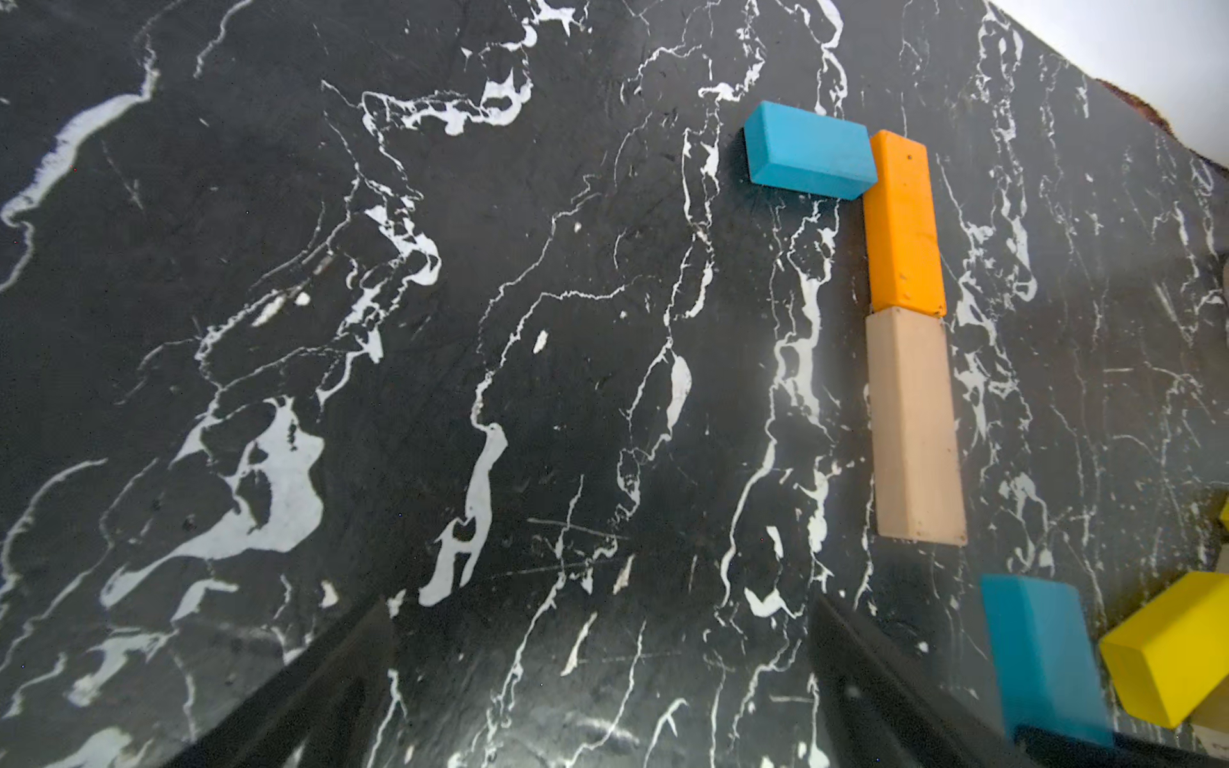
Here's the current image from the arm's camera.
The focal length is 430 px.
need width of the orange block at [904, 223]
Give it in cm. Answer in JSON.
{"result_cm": 3.3}
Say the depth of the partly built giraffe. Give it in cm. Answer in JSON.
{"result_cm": 18.5}
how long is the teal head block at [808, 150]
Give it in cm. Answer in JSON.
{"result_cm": 6.3}
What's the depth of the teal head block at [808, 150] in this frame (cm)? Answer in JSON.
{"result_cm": 19.1}
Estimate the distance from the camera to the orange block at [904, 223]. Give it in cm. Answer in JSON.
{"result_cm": 20.0}
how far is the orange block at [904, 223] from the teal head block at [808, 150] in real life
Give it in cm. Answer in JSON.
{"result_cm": 5.7}
